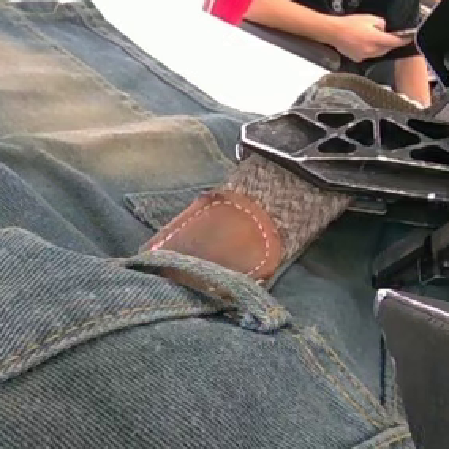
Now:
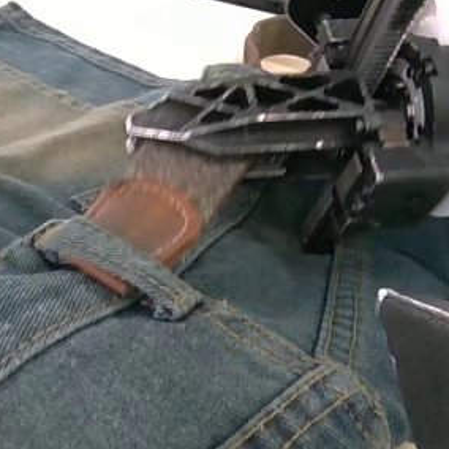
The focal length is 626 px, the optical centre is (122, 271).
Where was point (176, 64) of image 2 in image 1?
[235, 96]
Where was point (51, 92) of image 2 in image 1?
[113, 91]
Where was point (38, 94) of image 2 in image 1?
[101, 90]
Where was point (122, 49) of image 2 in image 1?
[185, 70]
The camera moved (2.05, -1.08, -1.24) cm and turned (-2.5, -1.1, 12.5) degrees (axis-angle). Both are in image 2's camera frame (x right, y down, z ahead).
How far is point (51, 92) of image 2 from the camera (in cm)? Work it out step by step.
In image 1: (113, 91)
Lens distortion: small
Corrected for the turn = (113, 91) rotated by (2.5, 1.1, -12.5) degrees = (83, 66)
Disparity in x = 83 - 51 = 32 px
Pixels from centre = 83 - 122 = -39 px
Depth = (focal length * move right - pixels from centre * move ahead) / disparity = (626 * 2.05 - (-39) * (-1.24)) / 32 = (1283.3 - 48.36) / 32 = 1234.94 / 32 = 38.6 cm
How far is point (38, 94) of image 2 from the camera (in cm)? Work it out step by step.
In image 1: (101, 90)
Lens distortion: small
Corrected for the turn = (101, 90) rotated by (2.5, 1.1, -12.5) degrees = (71, 68)
Disparity in x = 71 - 38 = 33 px
Pixels from centre = 71 - 122 = -51 px
Depth = (focal length * move right - pixels from centre * move ahead) / disparity = (626 * 2.05 - (-51) * (-1.24)) / 33 = (1283.3 - 63.24) / 33 = 1220.06 / 33 = 37.0 cm
